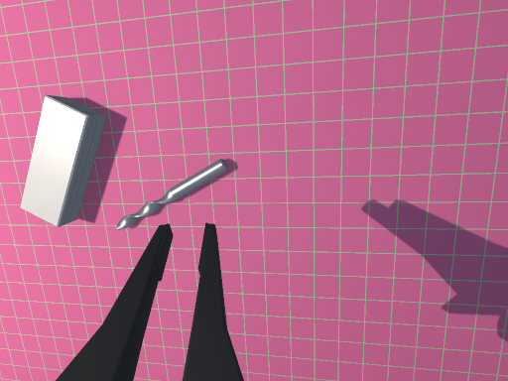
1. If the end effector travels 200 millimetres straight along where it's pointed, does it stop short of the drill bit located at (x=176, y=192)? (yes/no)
no
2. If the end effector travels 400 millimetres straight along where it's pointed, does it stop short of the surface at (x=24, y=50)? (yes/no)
no
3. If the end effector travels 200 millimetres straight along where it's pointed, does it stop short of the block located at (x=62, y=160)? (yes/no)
no
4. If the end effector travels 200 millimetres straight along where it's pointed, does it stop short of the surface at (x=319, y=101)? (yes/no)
no
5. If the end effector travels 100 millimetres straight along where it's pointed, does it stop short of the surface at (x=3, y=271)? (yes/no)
no
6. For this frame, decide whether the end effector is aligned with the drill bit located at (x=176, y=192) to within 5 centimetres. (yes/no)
no
